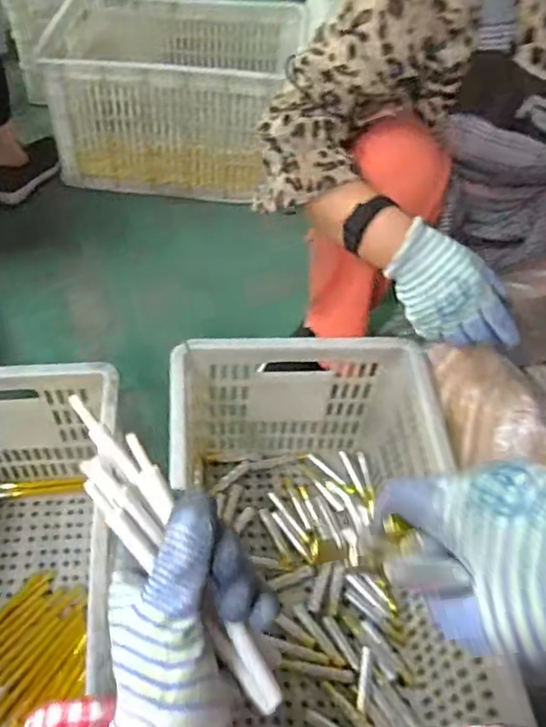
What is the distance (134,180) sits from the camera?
136.3 centimetres

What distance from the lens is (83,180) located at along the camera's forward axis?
1352 millimetres

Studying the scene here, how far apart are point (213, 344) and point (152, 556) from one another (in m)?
0.48

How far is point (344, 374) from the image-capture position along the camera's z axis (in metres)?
0.81

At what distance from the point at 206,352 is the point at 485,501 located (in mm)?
497

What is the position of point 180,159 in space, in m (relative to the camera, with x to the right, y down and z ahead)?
(-0.203, -0.442, 1.304)

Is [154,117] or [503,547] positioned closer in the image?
[503,547]

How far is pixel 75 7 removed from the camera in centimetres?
127.7

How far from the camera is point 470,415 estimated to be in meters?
0.73

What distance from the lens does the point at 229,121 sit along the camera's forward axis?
122.0 cm

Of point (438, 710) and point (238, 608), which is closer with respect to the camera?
point (238, 608)

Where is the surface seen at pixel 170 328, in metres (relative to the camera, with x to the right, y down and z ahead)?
(-0.201, -0.068, 1.173)

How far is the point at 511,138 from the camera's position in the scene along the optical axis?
0.73 m

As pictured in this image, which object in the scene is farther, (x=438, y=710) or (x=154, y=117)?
(x=154, y=117)

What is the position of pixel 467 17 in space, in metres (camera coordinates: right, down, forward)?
(0.191, -0.345, 0.631)

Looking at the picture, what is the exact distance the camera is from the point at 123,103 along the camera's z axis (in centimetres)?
121.5

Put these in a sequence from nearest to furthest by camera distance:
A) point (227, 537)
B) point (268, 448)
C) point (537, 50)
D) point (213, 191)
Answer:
1. point (227, 537)
2. point (537, 50)
3. point (268, 448)
4. point (213, 191)

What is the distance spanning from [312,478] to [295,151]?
0.47 meters

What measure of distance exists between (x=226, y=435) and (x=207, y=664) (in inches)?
24.35

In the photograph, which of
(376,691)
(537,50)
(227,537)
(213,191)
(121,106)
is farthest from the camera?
(213,191)

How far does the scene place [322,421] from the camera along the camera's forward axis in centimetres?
88.9

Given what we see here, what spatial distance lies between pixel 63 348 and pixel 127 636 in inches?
34.56

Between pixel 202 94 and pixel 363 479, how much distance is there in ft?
2.58
